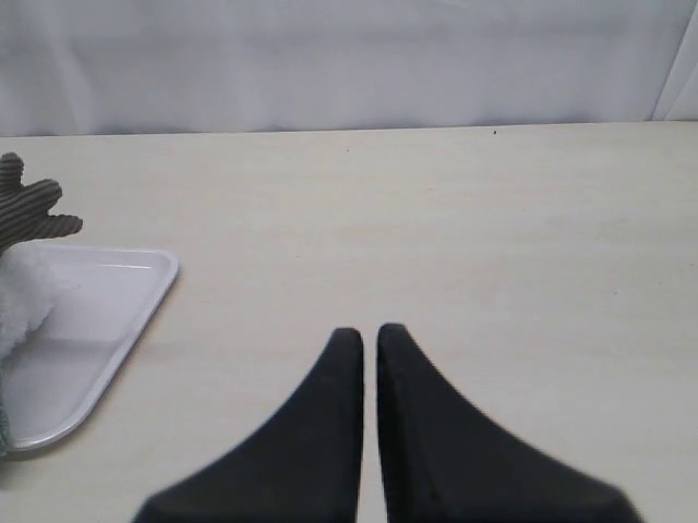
Query: Locate the tray and estimate the distance from the camera (m).
Result: (121, 295), 0.43 m
Query: At what distance from the camera does the point at (464, 27) appear? [m] Digits only.
Result: 0.63
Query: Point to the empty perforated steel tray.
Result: Not in frame.
Query: Depth check: which is nearer the camera, the point at (52, 399) or the point at (460, 232)?
Result: point at (52, 399)
